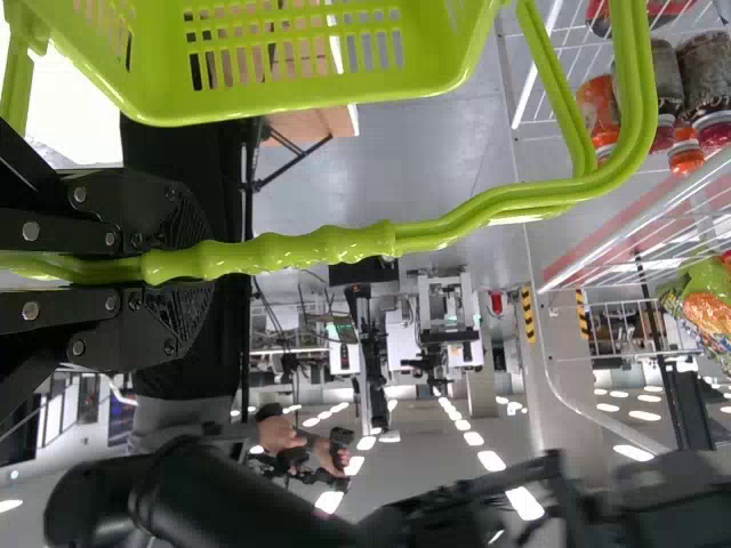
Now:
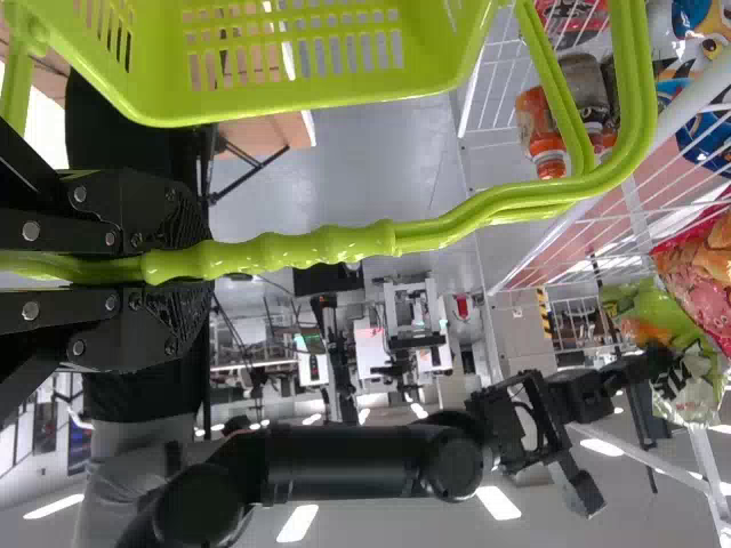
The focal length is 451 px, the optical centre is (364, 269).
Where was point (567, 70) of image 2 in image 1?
hidden
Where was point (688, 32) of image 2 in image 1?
out of view
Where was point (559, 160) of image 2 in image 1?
hidden
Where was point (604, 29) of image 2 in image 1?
[682, 13]
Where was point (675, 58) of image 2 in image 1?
out of view
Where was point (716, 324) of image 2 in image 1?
out of view
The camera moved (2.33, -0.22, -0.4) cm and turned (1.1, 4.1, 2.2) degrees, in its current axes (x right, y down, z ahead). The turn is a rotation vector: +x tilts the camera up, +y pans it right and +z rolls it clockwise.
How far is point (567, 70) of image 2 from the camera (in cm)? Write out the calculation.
Same point in image 1: hidden, so can't triangulate
Depth ≈ 55.8 cm
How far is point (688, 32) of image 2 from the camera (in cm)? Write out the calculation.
Same point in image 1: out of view, so can't triangulate
Depth ≈ 37.3 cm
